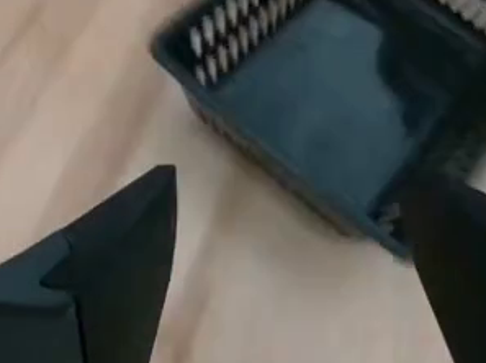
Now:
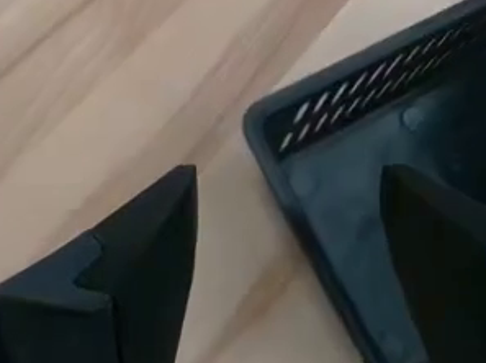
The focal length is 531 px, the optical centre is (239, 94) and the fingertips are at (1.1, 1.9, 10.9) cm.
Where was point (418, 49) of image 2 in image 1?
out of view
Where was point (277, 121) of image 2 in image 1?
[177, 47]
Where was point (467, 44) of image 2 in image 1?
out of view
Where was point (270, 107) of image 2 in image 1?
[165, 33]
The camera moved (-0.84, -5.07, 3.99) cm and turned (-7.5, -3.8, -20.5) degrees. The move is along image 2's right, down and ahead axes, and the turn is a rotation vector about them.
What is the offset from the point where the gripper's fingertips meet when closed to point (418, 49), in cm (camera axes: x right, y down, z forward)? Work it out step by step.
Same point in image 1: out of view, so can't triangulate
Estimated depth ~ 16.0 cm
Right of the camera = (x - centre x) * depth / focal length = (418 - 239) * 16.0 / 531 = 5.4 cm
Down from the camera = (y - centre y) * depth / focal length = (49 - 94) * 16.0 / 531 = -1.4 cm
From the fingertips = (right, down, depth) - fingertips = (5.4, -1.4, 16.0) - (1.1, 1.9, 10.9) = (4.3, -3.3, 5.1) cm
Between the fingers? no
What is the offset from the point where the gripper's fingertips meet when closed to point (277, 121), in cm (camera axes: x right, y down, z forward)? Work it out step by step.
Same point in image 1: (177, 47)
Lens distortion: small
With the camera's turn undone = (177, 47) rotated by (7.5, 3.8, 20.5) degrees = (244, -35)
Disparity in y = -35 - 121 = -156 px
Pixels from centre = -35 - 94 = -129 px
Depth = (focal length * move down - pixels from centre * move ahead) / disparity = (531 * (-5.07) - (-129) * 3.99) / (-156) = (-2692.17 - (-514.71)) / (-156) = -2177.46 / (-156) = 14.0 cm
Right of the camera = (x - centre x) * depth / focal length = (277 - 239) * 14.0 / 531 = 1.0 cm
Down from the camera = (y - centre y) * depth / focal length = (121 - 94) * 14.0 / 531 = 0.7 cm
From the fingertips = (right, down, depth) - fingertips = (1.0, 0.7, 14.0) - (1.1, 1.9, 10.9) = (-0.1, -1.2, 3.1) cm
Between the fingers? no
